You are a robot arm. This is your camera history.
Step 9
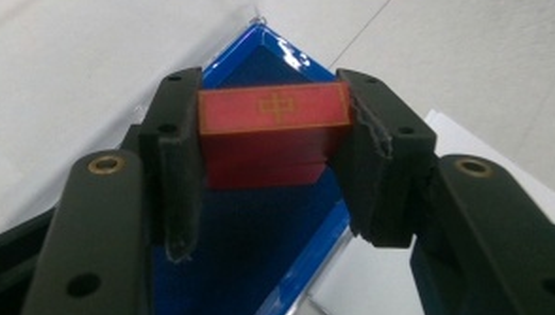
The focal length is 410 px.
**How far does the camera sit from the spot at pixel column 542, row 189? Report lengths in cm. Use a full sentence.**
From the viewpoint of this photo, the spot at pixel column 542, row 189 is 19.3 cm away.

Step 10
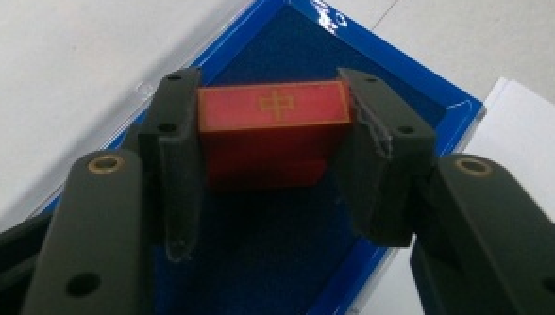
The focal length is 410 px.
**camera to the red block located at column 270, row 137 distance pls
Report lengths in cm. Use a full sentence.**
The red block located at column 270, row 137 lies at roughly 9.5 cm from the camera.

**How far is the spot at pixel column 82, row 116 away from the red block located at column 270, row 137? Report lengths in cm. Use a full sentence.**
Taking depth into account, the spot at pixel column 82, row 116 and the red block located at column 270, row 137 are 8.2 cm apart.

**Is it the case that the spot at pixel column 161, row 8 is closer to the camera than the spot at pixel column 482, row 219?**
no

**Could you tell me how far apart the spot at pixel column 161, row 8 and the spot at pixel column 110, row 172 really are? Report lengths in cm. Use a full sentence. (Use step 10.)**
The straight-line distance between the spot at pixel column 161, row 8 and the spot at pixel column 110, row 172 is 10.9 cm.

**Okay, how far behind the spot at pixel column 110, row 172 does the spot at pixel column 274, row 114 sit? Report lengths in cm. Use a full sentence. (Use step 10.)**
Relative to the camera, the spot at pixel column 274, row 114 is deeper than the spot at pixel column 110, row 172 by 2.3 cm.

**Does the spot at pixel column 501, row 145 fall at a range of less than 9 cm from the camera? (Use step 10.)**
no

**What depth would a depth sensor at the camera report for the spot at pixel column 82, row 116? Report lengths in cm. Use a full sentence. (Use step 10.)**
The distance from the camera to the spot at pixel column 82, row 116 is 14.0 cm.

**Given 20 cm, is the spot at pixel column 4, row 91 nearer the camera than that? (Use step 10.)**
yes

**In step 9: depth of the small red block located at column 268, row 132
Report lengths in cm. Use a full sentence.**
The picture puts the small red block located at column 268, row 132 at a depth of 9.7 cm.

